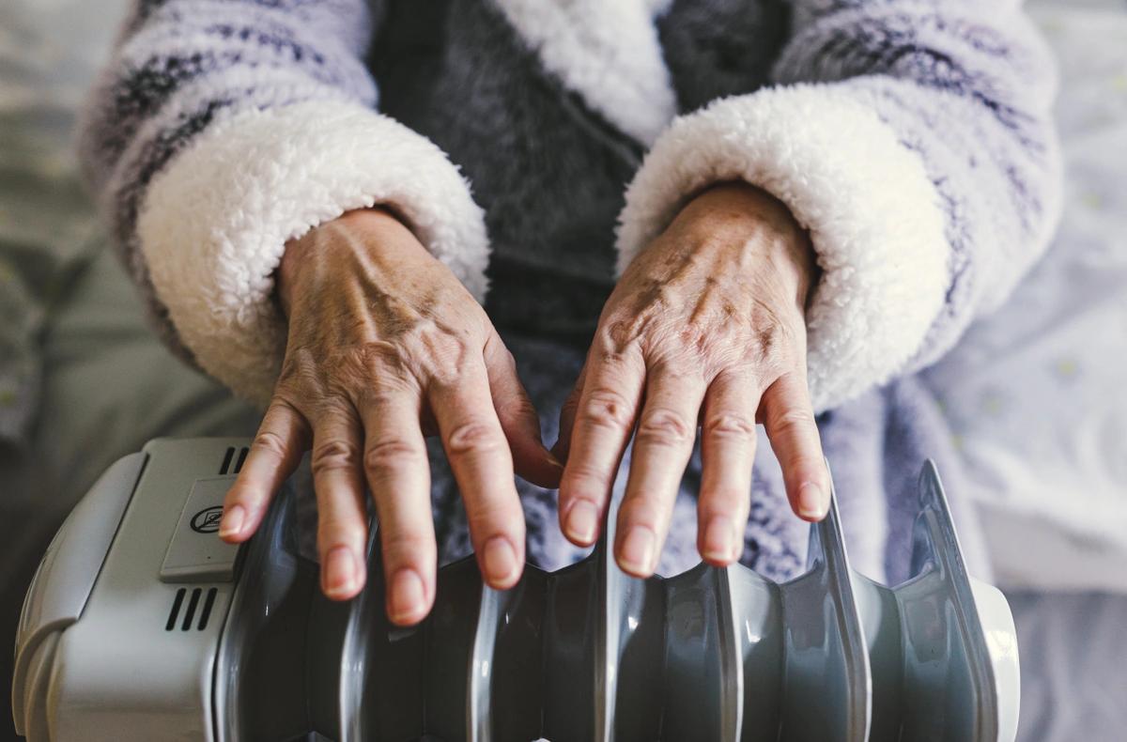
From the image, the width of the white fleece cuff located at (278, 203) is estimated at 143 millimetres.
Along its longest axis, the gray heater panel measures 390 millimetres.
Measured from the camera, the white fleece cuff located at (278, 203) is 608 millimetres away.
